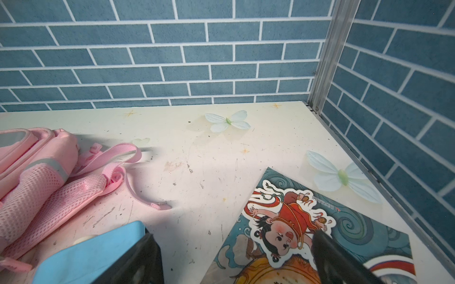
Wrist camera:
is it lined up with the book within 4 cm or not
No.

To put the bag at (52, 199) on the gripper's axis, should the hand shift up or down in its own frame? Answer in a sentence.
It's down in the gripper's frame.

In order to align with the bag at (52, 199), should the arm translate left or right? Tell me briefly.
Easy: left.

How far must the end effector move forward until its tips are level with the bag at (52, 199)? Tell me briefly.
Something like 9.7 cm.

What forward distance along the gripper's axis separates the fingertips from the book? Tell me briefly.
4.4 cm more.

